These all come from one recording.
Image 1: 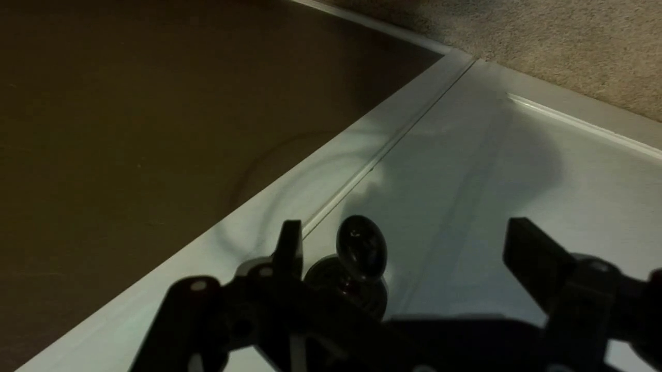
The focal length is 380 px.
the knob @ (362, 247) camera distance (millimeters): 263
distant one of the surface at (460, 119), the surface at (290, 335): surface at (460, 119)
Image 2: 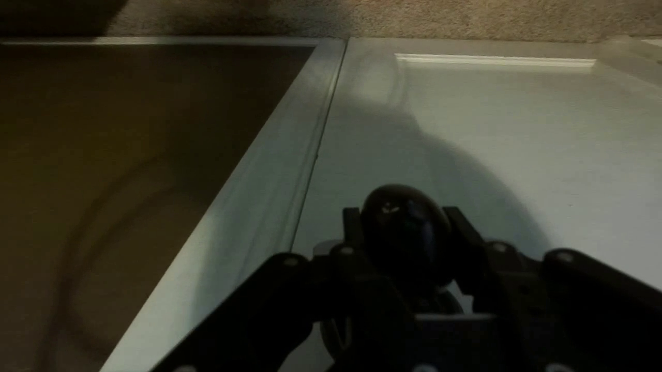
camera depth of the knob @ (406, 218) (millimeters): 148
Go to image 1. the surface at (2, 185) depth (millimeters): 342
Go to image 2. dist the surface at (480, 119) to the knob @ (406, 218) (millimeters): 380
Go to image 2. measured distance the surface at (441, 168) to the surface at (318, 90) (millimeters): 283
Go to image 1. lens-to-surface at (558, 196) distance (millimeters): 519
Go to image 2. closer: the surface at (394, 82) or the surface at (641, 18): surface at (394, 82)
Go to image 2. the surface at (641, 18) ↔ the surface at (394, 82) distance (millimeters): 710
